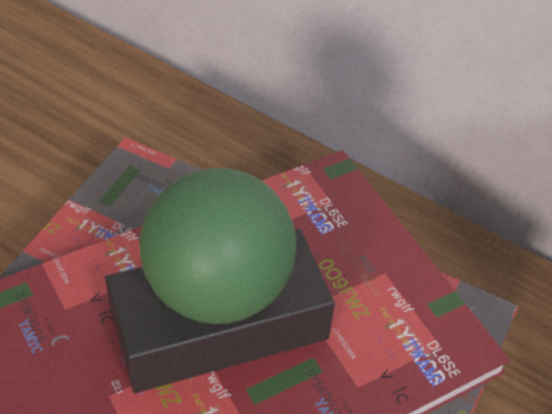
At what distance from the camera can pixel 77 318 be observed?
0.465m

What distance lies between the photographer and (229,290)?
1.268ft

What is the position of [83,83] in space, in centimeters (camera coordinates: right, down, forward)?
(-13.3, -8.6, 67.5)

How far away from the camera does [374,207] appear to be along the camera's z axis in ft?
1.704

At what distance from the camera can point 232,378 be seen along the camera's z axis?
0.448 metres

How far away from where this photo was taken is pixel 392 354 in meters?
0.460

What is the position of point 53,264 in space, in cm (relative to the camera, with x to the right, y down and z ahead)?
(-11.1, 2.9, 48.5)

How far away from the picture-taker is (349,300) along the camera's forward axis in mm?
479

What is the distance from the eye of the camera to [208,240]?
0.382 m

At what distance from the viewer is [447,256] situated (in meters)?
0.592

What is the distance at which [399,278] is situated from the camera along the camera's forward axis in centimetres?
49.0

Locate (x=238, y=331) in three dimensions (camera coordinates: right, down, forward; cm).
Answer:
(-1.7, 5.6, 43.0)
